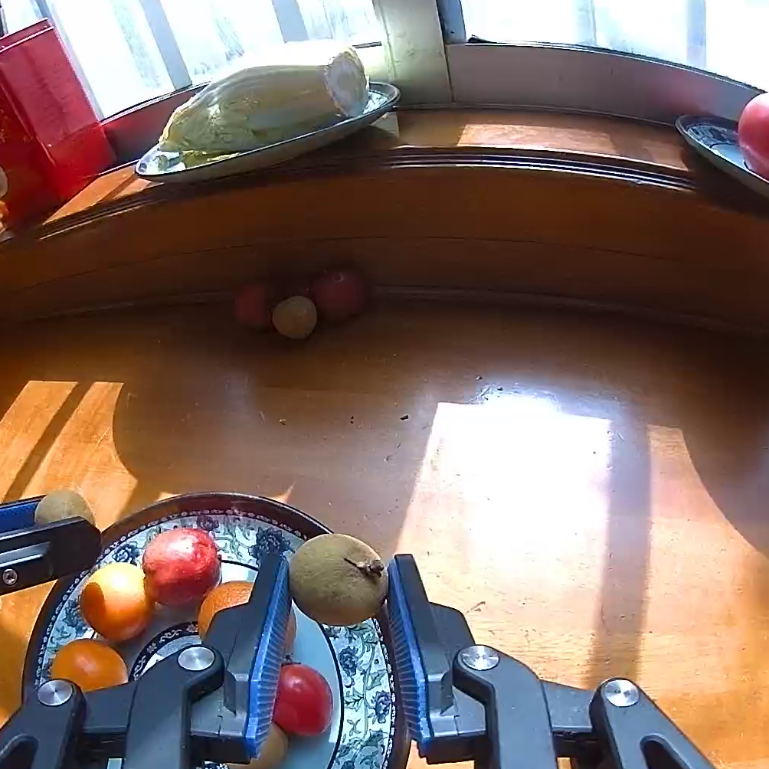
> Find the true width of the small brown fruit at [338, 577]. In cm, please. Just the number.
2.5
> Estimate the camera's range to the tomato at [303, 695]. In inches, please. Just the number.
5.6
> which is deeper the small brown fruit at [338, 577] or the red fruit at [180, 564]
red fruit
